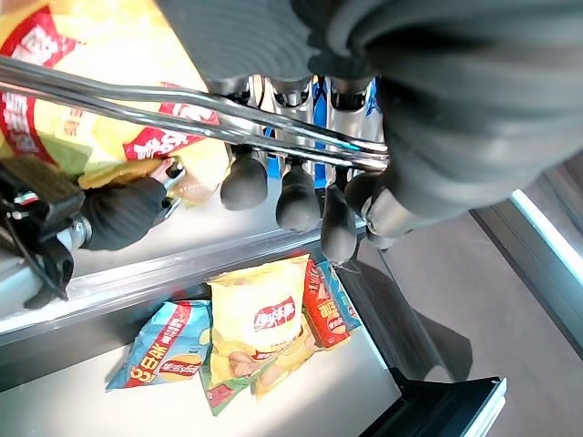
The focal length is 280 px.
[request] In this picture, how far from the camera is point (274, 143)? Give it in millimeters. Roughly is fine. Reply in plain English.
[reply] Estimated at 114 mm.
[request] I need to know: is point (124, 413) nearer the camera than point (343, 151) is? Answer yes or no.
[reply] no
[request] Need the closer of point (333, 342) and point (327, 160) to the camera. Reply in plain English.
[reply] Point (327, 160) is closer.
[request] From where the camera stands, is point (414, 271) or point (363, 203) closer? Reply in plain English.
[reply] Point (363, 203) is closer to the camera.
